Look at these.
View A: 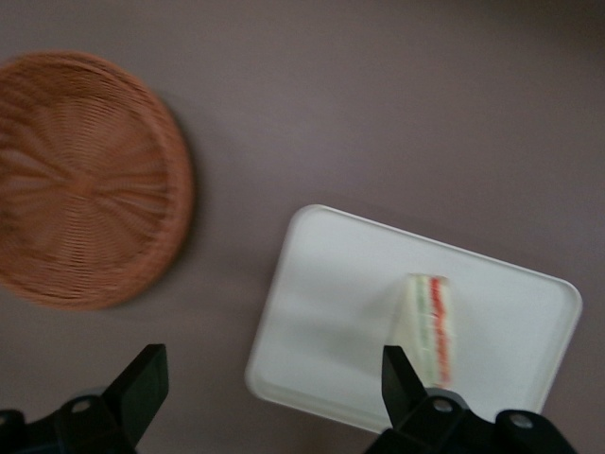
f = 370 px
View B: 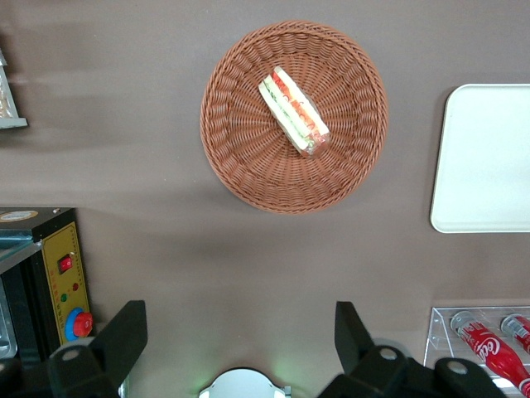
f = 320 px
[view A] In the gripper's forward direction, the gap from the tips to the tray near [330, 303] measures 29.3 cm.
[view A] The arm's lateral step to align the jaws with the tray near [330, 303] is 4.6 cm right.
